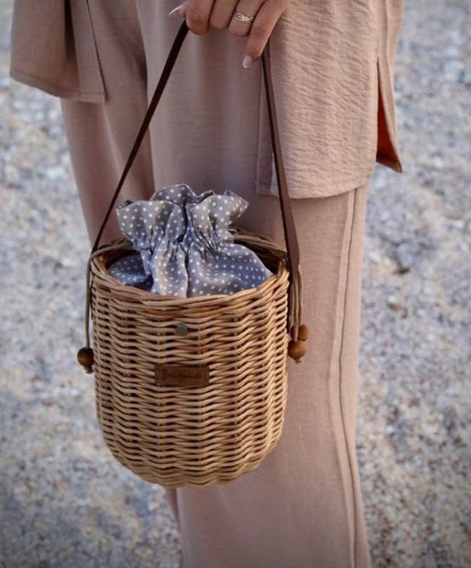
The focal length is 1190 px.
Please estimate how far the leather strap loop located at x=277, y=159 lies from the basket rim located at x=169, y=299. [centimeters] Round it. approx. 18 centimeters
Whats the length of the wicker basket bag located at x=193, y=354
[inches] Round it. approx. 18 inches
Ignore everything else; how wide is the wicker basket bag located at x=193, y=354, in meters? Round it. approx. 0.21 meters
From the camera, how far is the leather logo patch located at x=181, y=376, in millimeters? approx. 1160 millimeters
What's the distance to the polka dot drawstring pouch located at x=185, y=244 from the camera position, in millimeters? approx. 1238 millimeters
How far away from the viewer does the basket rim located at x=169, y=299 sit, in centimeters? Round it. approx. 114 centimeters
